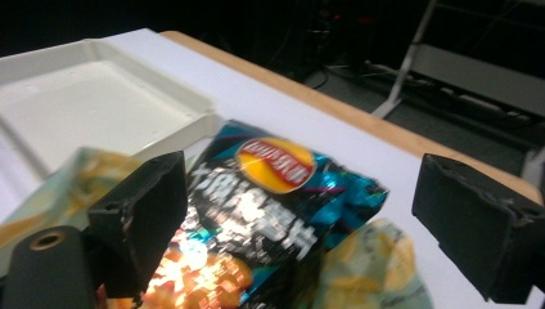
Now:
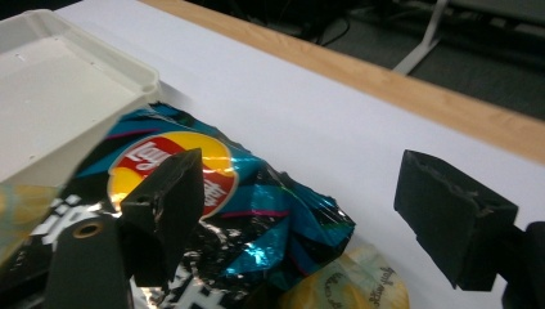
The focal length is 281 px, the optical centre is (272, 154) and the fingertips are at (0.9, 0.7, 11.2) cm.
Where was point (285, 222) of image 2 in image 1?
[343, 194]
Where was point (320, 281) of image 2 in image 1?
[360, 235]
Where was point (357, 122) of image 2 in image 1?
[361, 150]
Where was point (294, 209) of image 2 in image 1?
[349, 186]
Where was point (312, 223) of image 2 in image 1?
[360, 194]
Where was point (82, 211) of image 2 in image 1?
[226, 177]
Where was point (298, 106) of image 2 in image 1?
[316, 135]
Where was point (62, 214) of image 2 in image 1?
[214, 178]
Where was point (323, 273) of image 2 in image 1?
[362, 230]
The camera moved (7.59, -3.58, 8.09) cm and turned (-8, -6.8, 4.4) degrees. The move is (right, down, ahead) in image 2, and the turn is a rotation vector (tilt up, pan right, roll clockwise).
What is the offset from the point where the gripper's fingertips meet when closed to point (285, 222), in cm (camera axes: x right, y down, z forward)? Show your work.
Match in image 1: (343, 194)
Lens distortion: small
With the camera's turn undone = (343, 194) rotated by (8, 6.8, -4.4) degrees = (380, 148)
Shift in x = 380 - 285 = 95 px
Pixels from centre = 380 - 272 = 108 px
Depth = (focal length × move right - pixels from centre × move ahead) / shift = (281 × 7.59 - 108 × 8.09) / 95 = (2132.79 - 873.72) / 95 = 1259.07 / 95 = 13.3 cm
Right of the camera = (x - centre x) × depth / focal length = (285 - 272) × 13.3 / 281 = 0.6 cm
Down from the camera = (y - centre y) × depth / focal length = (222 - 154) × 13.3 / 281 = 3.2 cm
Offset = (right, down, depth) - fingertips = (0.6, 3.2, 13.3) - (0.9, 0.7, 11.2) = (-0.3, 2.5, 2.1) cm
Between the fingers? no
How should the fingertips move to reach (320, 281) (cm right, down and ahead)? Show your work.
Match in image 1: (360, 235)
Lens distortion: small
With the camera's turn undone = (360, 235) rotated by (8, 6.8, -4.4) degrees = (400, 188)
Shift in y = 188 - 281 = -93 px
Pixels from centre = 188 - 154 = 34 px
Depth = (focal length × move down - pixels from centre × move ahead) / shift = (281 × (-3.58) - 34 × 8.09) / (-93) = (-1005.98 - 275.06) / (-93) = -1281.04 / (-93) = 13.8 cm
Right of the camera = (x - centre x) × depth / focal length = (320 - 272) × 13.8 / 281 = 2.4 cm
Down from the camera = (y - centre y) × depth / focal length = (281 - 154) × 13.8 / 281 = 6.2 cm
Offset = (right, down, depth) - fingertips = (2.4, 6.2, 13.8) - (0.9, 0.7, 11.2) = (1.5, 5.5, 2.6) cm
Between the fingers? no
